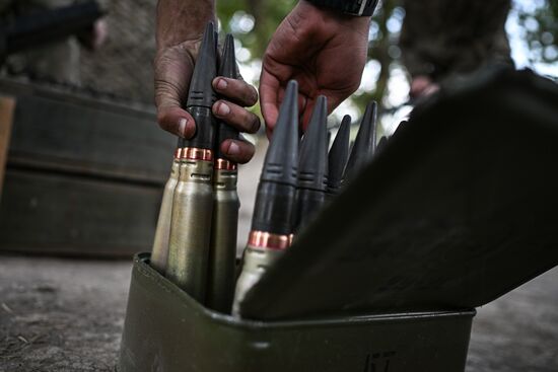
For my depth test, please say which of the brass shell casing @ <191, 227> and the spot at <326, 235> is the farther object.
The more distant is the brass shell casing @ <191, 227>.

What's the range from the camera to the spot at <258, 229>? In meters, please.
It's roughly 0.496 m from the lens.

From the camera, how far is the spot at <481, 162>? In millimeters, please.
I'd estimate 415 mm.

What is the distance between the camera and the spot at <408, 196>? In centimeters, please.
Roughly 42.3 cm.

